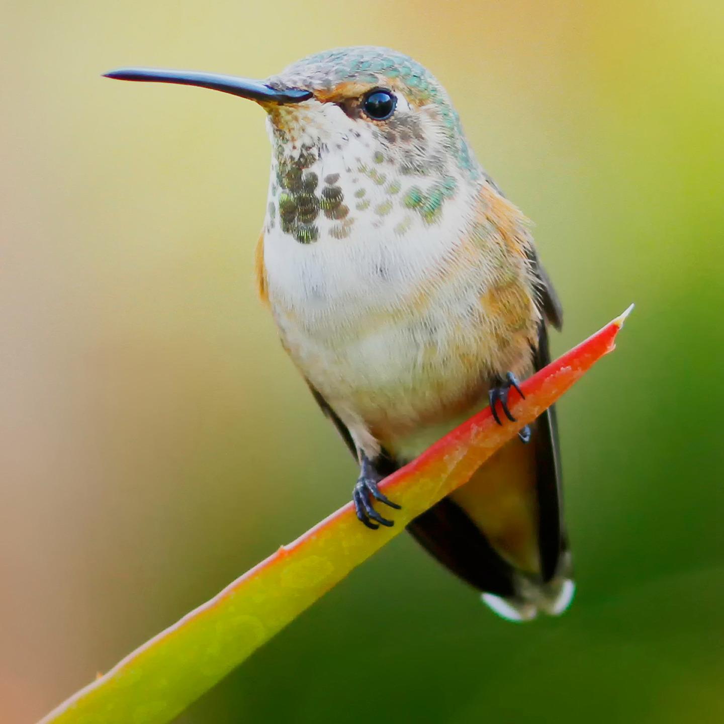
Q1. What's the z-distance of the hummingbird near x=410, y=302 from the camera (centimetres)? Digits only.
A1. 9.2

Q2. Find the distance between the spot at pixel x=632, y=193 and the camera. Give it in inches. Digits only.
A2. 4.2

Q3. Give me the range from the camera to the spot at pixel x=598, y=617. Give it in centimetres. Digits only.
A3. 11.5

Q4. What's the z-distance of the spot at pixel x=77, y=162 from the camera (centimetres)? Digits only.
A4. 11.0

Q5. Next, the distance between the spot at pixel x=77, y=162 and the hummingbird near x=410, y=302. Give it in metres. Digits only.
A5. 0.041

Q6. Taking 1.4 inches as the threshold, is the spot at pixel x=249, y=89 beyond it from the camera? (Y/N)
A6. Y

